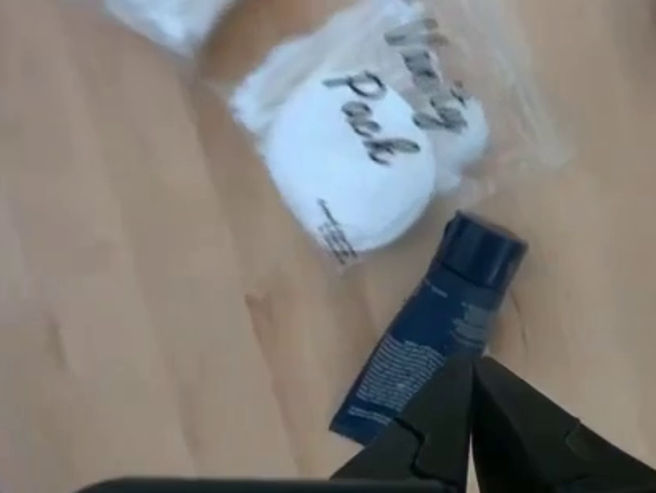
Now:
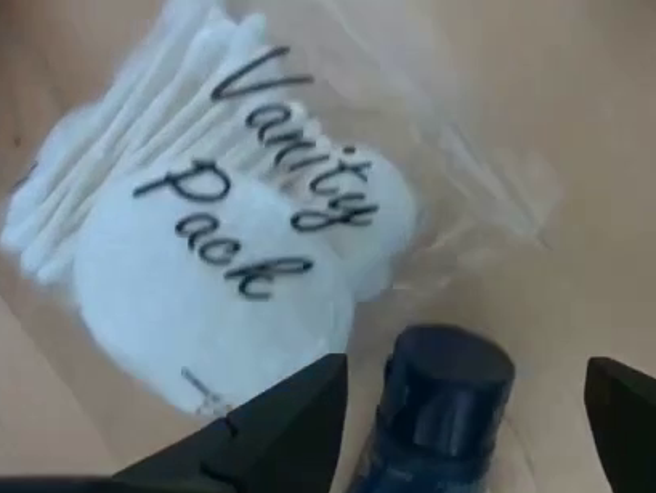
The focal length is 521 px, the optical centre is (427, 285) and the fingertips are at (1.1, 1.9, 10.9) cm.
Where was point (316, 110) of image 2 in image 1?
[444, 60]
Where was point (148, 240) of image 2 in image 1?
[325, 112]
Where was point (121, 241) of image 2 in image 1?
[308, 112]
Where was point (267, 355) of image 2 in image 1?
[375, 202]
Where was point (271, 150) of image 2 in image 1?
[413, 76]
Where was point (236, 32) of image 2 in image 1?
[407, 10]
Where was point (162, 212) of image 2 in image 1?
[338, 98]
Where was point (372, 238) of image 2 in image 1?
[460, 142]
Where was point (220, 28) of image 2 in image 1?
[398, 5]
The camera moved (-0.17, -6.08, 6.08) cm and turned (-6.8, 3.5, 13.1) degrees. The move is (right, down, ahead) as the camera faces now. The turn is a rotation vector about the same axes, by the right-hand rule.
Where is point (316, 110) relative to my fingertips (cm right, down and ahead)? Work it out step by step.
In image 1: (444, 60)
Lens distortion: small
Corrected for the turn = (444, 60) rotated by (6.8, -3.5, -13.1) degrees = (350, -12)
Parallax in y = -12 - 110 = -122 px
Pixels from centre = -12 - 285 = -297 px
Depth = (focal length × move down - pixels from centre × move ahead) / parallax = (521 × (-6.08) - (-297) × 6.08) / (-122) = (-3167.68 - (-1805.76)) / (-122) = -1361.92 / (-122) = 11.2 cm
Right of the camera = (x - centre x) × depth / focal length = (316 - 427) × 11.2 / 521 = -2.4 cm
Down from the camera = (y - centre y) × depth / focal length = (110 - 285) × 11.2 / 521 = -3.8 cm
Offset = (right, down, depth) - fingertips = (-2.4, -3.8, 11.2) - (1.1, 1.9, 10.9) = (-3.5, -5.7, 0.3) cm
Would closing now pinch that exact spot? no
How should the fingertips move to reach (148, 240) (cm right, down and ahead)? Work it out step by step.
In image 1: (325, 112)
Lens distortion: small
Corrected for the turn = (325, 112) rotated by (6.8, -3.5, -13.1) degrees = (240, 71)
Parallax in y = 71 - 240 = -169 px
Pixels from centre = 71 - 285 = -214 px
Depth = (focal length × move down - pixels from centre × move ahead) / parallax = (521 × (-6.08) - (-214) × 6.08) / (-169) = (-3167.68 - (-1301.12)) / (-169) = -1866.56 / (-169) = 11.0 cm
Right of the camera = (x - centre x) × depth / focal length = (148 - 427) × 11.0 / 521 = -5.9 cm
Down from the camera = (y - centre y) × depth / focal length = (240 - 285) × 11.0 / 521 = -1.0 cm
Offset = (right, down, depth) - fingertips = (-5.9, -1.0, 11.0) - (1.1, 1.9, 10.9) = (-7.0, -2.9, 0.1) cm
Would closing now pinch that exact spot? no
